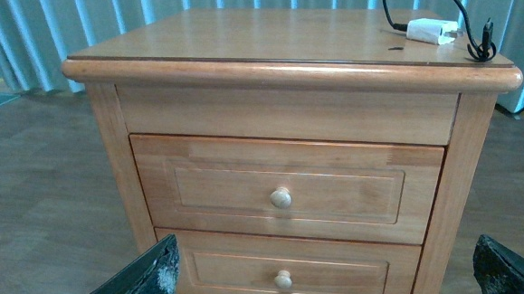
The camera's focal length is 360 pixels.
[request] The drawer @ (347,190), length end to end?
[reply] 368 mm or so.
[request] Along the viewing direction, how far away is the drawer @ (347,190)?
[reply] 440 mm or so.
